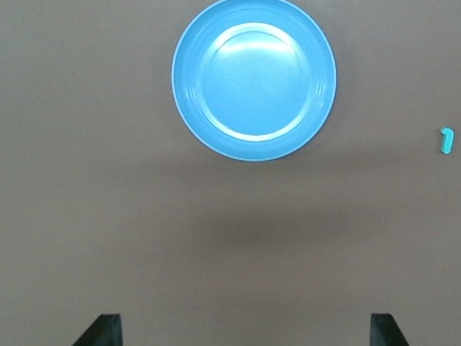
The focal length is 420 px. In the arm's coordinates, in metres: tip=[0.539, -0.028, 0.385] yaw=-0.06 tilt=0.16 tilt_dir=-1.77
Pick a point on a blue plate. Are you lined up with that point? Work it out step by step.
Blue plate: pixel (254, 65)
Where the gripper would land: (272, 138)
Error right in the picture ≈ -0.020 m
Error up in the picture ≈ 0.089 m
Picture right, in the arm's axes = (cos(yaw), sin(yaw)) = (cos(-0.06), sin(-0.06)) = (0.998, -0.060)
Picture up, in the arm's axes = (-sin(yaw), cos(yaw)) = (0.060, 0.998)
Move = error right × picture right + error up × picture up = -0.020 × (0.998, -0.060) + 0.089 × (0.060, 0.998) = (-0.015, 0.090) m
Target = tip + move = (0.539, -0.028) + (-0.015, 0.090) = (0.524, 0.062) m
Distance to move = √((-0.015)² + 0.090²) = 0.091 m
Lined up (within 0.02 m)? 0.091 ≥ 0.02, so no
